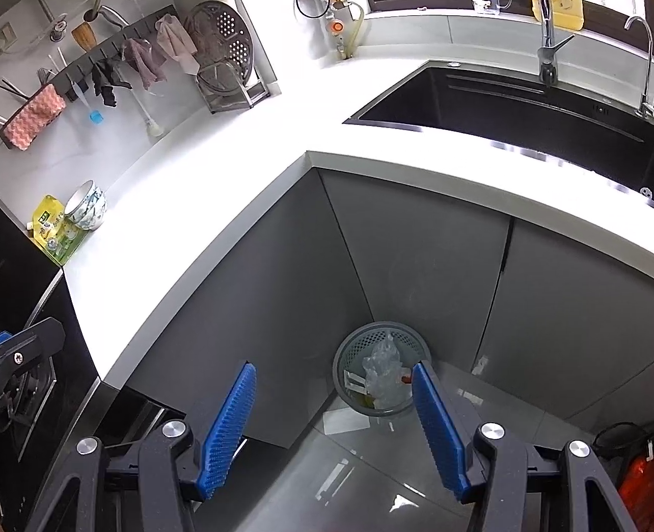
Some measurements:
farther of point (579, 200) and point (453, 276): Point (453, 276)
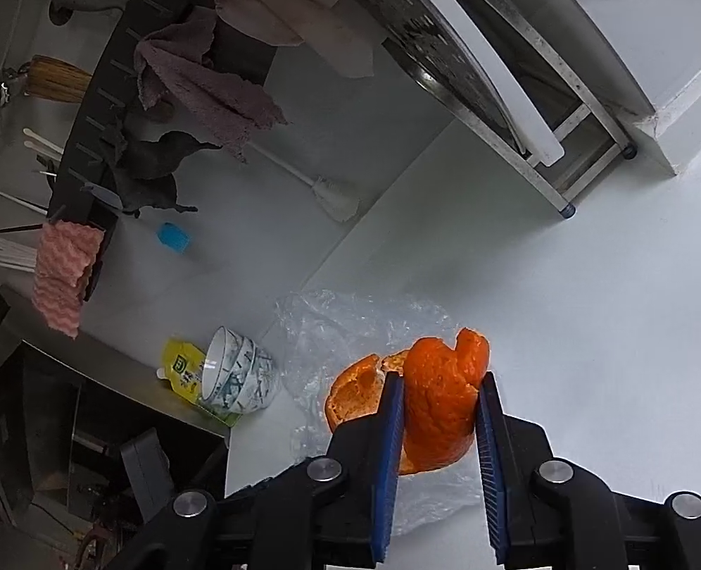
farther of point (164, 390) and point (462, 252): Point (164, 390)
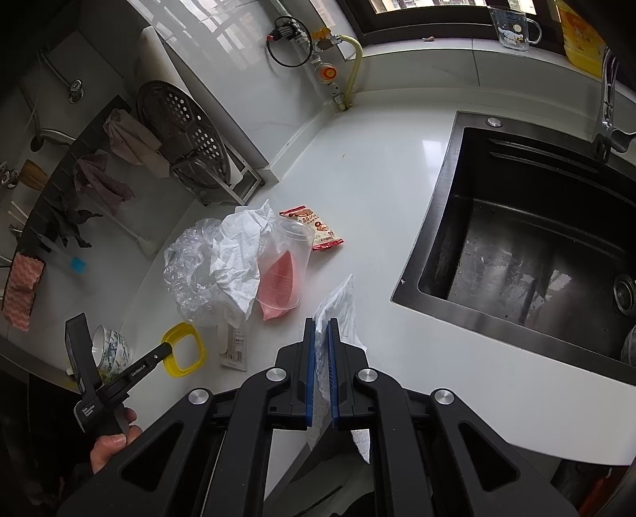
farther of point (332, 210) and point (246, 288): Point (332, 210)
